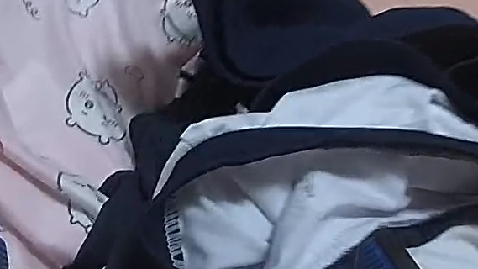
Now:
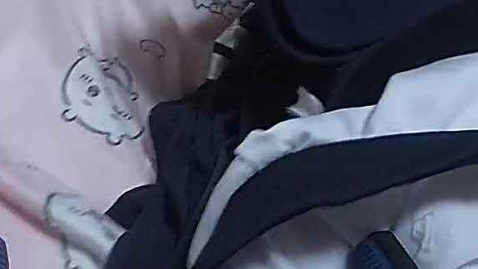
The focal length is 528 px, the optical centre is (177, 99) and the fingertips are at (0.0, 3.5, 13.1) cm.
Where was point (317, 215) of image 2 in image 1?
[227, 174]
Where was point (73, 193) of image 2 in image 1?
[75, 174]
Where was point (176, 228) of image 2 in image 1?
[144, 194]
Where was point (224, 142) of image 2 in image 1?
[178, 136]
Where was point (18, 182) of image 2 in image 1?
[38, 164]
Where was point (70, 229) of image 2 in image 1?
[73, 195]
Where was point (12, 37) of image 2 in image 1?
[27, 62]
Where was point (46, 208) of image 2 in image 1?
[58, 181]
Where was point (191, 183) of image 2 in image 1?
[156, 168]
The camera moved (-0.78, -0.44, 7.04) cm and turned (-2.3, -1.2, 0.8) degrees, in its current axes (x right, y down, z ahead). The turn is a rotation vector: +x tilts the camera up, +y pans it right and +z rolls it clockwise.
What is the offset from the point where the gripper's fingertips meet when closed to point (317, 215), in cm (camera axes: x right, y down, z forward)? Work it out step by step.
In image 1: (227, 174)
Lens distortion: too large to triangulate
Depth by eye ~ 11.1 cm
Right of the camera ~ 3.1 cm
Down from the camera ~ 2.6 cm
From the fingertips = (right, down, depth) - fingertips = (3.1, 2.6, 11.1) - (0.0, 3.5, 13.1) = (3.1, -0.9, -2.0) cm
If I closed now, would that point be between the fingertips? maybe
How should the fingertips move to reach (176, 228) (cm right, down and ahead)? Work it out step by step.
In image 1: (144, 194)
Lens distortion: small
Corrected for the turn = (144, 194) rotated by (2.3, 1.2, -0.8) degrees = (156, 173)
Parallax in y = 173 - 228 = -55 px
Pixels from centre = 173 - 99 = 74 px
Depth = (focal length * move down - pixels from centre * move ahead) / parallax = (528 * (-0.44) - 74 * 7.04) / (-55) = (-232.32 - 520.96) / (-55) = -753.28 / (-55) = 13.7 cm
Right of the camera = (x - centre x) * depth / focal length = (176 - 177) * 13.7 / 528 = 0.0 cm
Down from the camera = (y - centre y) * depth / focal length = (228 - 99) * 13.7 / 528 = 3.3 cm
From the fingertips = (right, down, depth) - fingertips = (0.0, 3.3, 13.7) - (0.0, 3.5, 13.1) = (0.0, -0.2, 0.6) cm
If I closed now, would that point be between the fingertips? maybe
